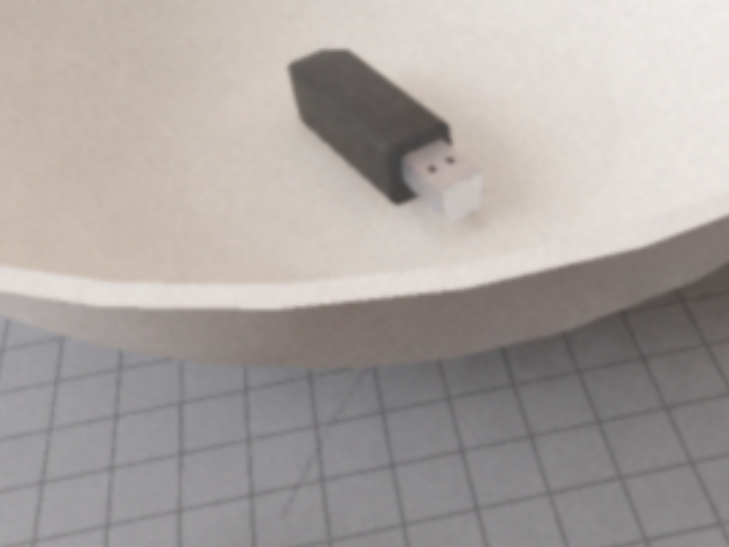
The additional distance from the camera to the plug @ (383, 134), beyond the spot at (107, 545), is 3.2 cm.
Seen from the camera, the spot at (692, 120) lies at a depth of 17.2 cm.
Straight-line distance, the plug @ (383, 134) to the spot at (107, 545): 7.5 cm.
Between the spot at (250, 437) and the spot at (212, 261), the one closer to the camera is the spot at (250, 437).
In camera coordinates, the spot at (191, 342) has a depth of 9.9 cm.
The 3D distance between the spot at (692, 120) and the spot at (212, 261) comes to 8.6 cm.
